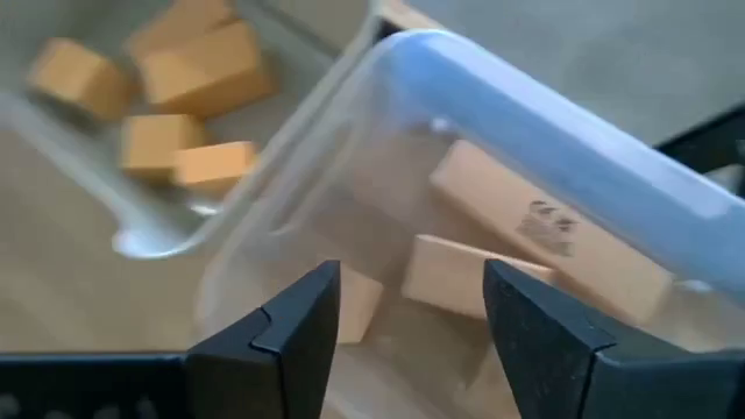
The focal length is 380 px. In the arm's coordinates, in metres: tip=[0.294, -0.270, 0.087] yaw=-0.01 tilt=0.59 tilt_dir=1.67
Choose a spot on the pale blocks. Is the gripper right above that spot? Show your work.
Pale blocks: pixel (448, 279)
Where the gripper would land: (412, 283)
Error right in the image ≈ 0.016 m
Error up in the image ≈ 0.002 m
Image right, in the arm's axes = (cos(yaw), sin(yaw)) = (cos(-0.01), sin(-0.01)) = (1.000, -0.010)
Image up, in the arm's axes = (-sin(yaw), cos(yaw)) = (0.010, 1.000)
Move = error right × image right + error up × image up = 0.016 × (1.000, -0.010) + 0.002 × (0.010, 1.000) = (0.016, 0.002) m
New position = tip + move = (0.294, -0.270) + (0.016, 0.002) = (0.310, -0.268) m
Distance to move = √(0.016² + 0.002²) = 0.016 m
Lined up (within 0.02 m)? 0.016 < 0.02, so yes
